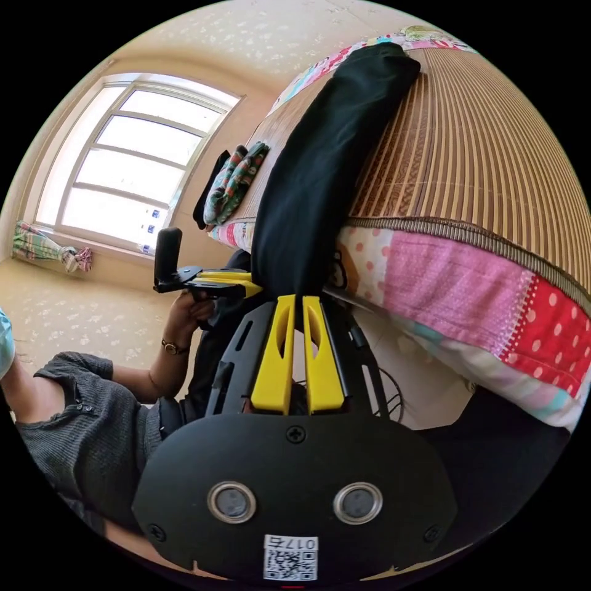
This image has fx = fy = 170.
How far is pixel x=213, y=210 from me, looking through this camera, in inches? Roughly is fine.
19 inches

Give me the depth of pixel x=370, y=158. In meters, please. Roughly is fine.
0.16 meters

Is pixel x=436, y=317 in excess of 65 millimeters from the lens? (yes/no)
yes

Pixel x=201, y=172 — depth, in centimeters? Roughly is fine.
117 centimeters

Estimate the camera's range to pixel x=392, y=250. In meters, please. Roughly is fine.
0.13 meters

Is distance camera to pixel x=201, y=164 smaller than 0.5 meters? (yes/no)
no

